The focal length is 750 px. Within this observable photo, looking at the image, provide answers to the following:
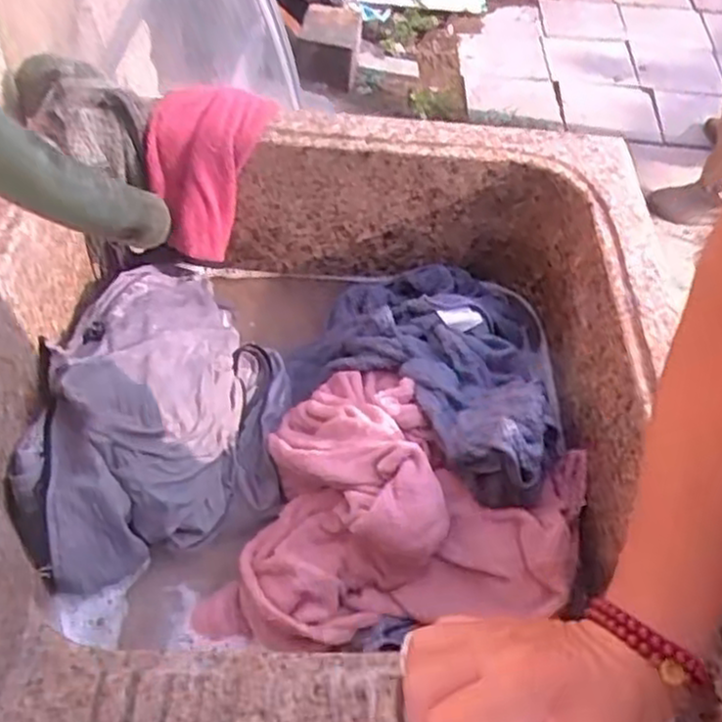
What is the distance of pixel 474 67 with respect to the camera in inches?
86.90

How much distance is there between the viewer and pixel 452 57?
2.25 m

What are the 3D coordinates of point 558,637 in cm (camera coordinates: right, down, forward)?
(9.7, 13.5, 37.0)

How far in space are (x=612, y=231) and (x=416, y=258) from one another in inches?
7.98

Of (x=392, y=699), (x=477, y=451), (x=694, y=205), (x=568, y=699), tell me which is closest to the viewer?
(x=568, y=699)

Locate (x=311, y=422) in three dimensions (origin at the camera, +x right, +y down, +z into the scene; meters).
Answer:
(-0.040, 0.050, 0.617)

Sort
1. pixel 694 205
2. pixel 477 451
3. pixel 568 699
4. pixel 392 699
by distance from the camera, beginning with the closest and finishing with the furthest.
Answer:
pixel 568 699, pixel 392 699, pixel 477 451, pixel 694 205

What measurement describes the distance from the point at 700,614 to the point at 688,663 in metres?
0.02

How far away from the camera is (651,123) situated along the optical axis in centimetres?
219.5

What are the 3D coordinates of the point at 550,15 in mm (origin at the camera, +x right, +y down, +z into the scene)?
(628, -1148, 2504)

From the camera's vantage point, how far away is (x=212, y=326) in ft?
2.16

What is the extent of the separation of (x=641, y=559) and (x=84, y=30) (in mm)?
733

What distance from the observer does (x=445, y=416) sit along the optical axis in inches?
23.57

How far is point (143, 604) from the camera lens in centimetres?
56.4

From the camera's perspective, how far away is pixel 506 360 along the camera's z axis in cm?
65.7

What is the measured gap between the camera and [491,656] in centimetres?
35.9

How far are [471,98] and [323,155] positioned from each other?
5.276ft

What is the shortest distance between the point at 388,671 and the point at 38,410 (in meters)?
0.35

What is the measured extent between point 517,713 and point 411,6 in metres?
2.18

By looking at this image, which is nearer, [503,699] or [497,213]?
[503,699]

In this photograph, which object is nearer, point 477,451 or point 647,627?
point 647,627

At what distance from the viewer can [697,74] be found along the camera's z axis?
236.2cm

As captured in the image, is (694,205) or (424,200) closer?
(424,200)
